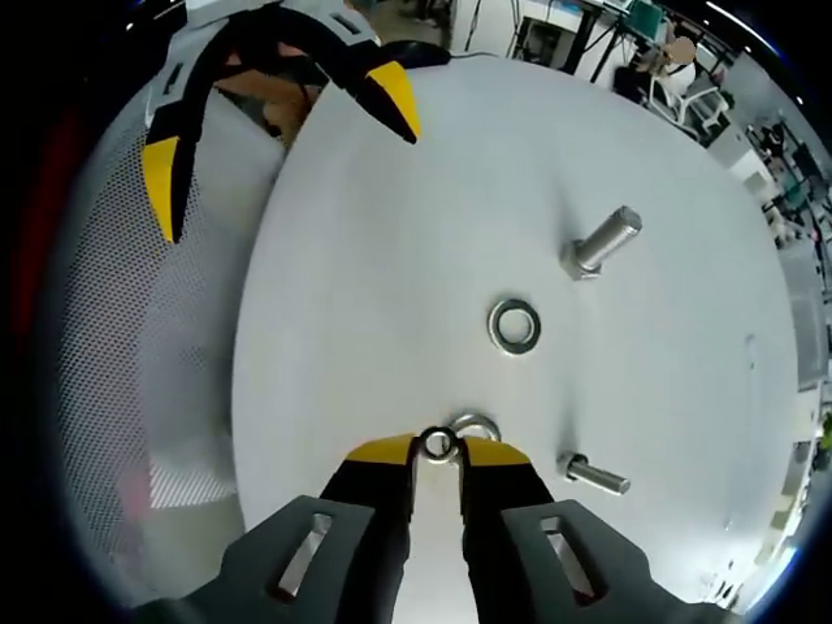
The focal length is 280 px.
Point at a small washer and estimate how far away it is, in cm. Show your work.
Location: (515, 347)
Edge pixels: (514, 299), (514, 354)
Apparent span = 354 - 299 = 55 px
Actual span ≈ 3.5 cm
Distance from the camera = focal length * actual span / apparent span = 280 * 3.5 / 55 = 17.8 cm
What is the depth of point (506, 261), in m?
0.179
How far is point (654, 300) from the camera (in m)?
0.178
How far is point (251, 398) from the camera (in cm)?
15.1
